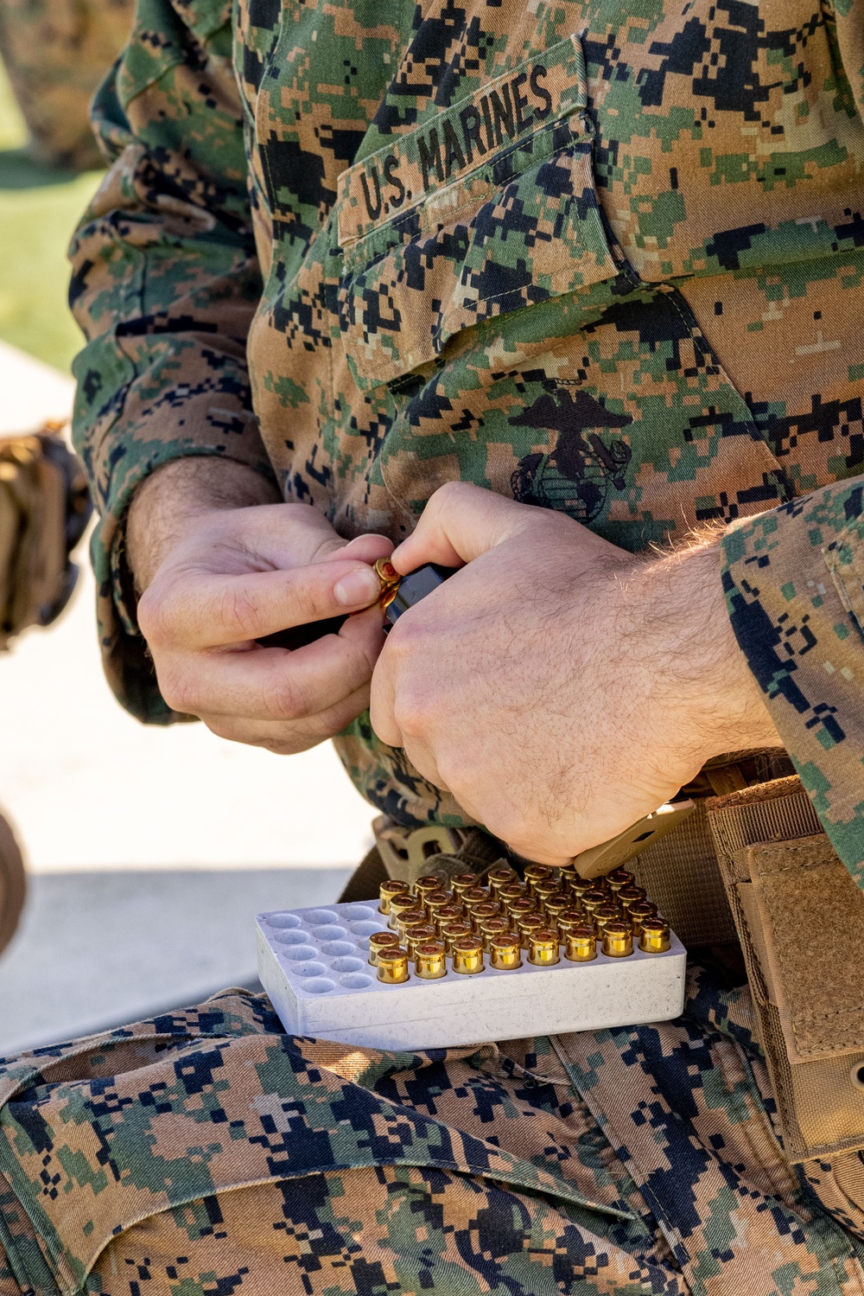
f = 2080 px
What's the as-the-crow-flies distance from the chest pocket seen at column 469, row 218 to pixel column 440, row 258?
0.020 metres

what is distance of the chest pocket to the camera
0.709 metres

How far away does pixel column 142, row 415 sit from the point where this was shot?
0.892 metres

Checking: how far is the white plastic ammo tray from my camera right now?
0.682 metres

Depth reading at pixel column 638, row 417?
0.691 metres

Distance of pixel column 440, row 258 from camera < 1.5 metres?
Yes

